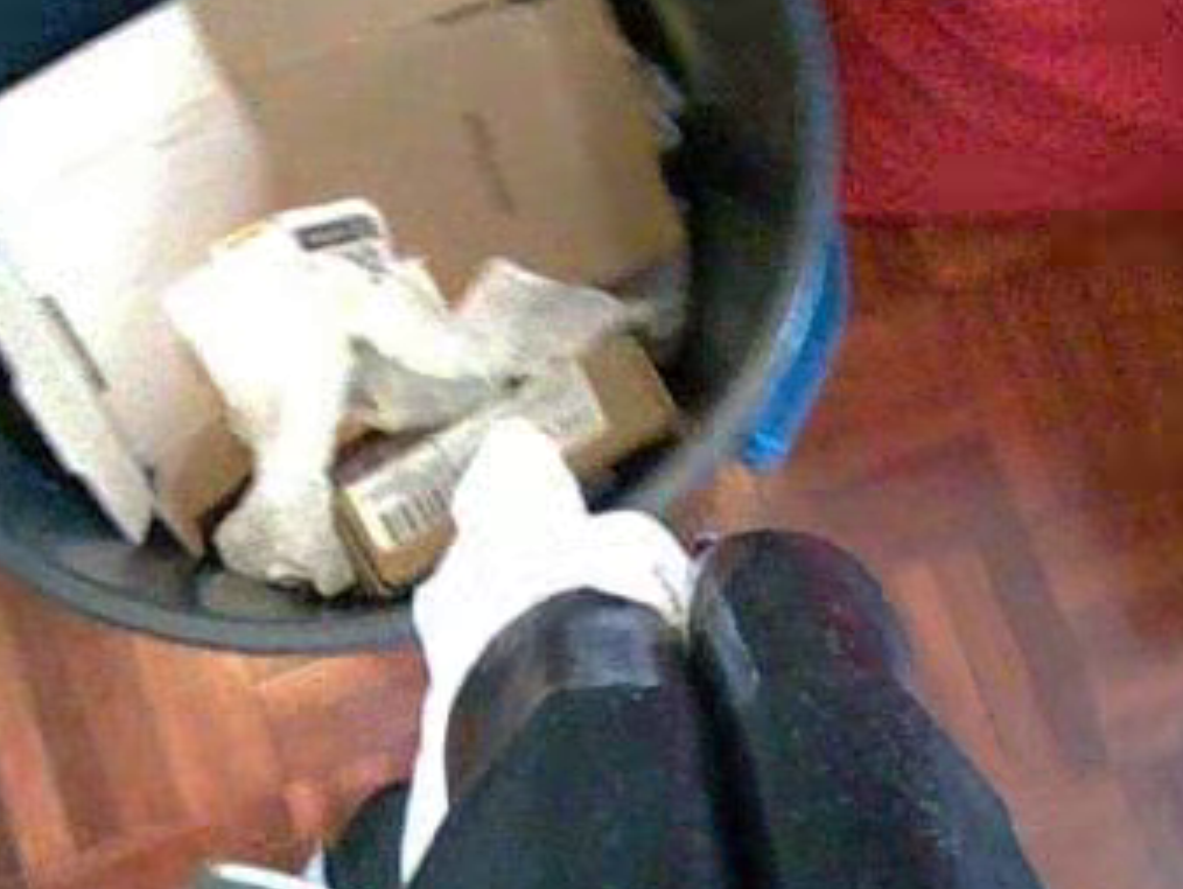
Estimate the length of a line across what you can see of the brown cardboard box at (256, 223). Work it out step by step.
Physical size ≈ 23.8 cm
Endpoints: (11, 374), (608, 9)
Size in pixels = √((608 - 11)² + (374 - 9)²) = 700 px
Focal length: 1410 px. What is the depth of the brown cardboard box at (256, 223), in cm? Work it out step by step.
Depth = focal length · physical size / size in pixels = 1410 · 23.8 / 700 = 47.9 cm
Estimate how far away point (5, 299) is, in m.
0.46
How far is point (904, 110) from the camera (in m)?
0.60
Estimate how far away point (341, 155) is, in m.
0.52
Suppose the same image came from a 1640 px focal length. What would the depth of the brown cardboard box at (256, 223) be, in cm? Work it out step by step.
Depth = focal length · physical size / size in pixels = 1640 · 23.8 / 700 = 55.8 cm
